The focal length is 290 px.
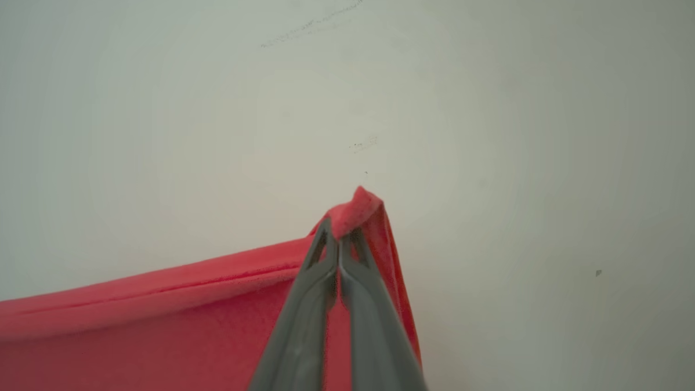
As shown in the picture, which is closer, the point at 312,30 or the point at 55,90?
the point at 312,30

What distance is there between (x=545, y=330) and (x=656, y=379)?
118 millimetres

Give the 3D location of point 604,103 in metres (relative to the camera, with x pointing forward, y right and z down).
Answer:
(0.250, 0.228, -0.082)

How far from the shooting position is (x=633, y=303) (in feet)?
0.798

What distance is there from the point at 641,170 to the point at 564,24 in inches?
5.71

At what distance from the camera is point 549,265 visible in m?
0.259

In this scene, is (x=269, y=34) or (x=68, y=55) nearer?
(x=269, y=34)

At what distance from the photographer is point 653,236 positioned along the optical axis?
0.766 feet

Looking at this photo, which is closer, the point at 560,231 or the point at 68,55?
the point at 560,231

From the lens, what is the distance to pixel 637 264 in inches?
9.42

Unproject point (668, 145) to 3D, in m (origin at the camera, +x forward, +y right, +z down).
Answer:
(0.228, 0.271, -0.043)

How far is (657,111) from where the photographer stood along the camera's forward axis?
233 millimetres

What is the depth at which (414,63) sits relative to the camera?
0.920 ft

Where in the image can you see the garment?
(152, 335)

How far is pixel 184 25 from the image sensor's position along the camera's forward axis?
31.2cm

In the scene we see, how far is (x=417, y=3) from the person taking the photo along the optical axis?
0.905 feet

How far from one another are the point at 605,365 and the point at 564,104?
0.835 feet

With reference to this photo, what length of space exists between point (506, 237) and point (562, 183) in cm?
6.8
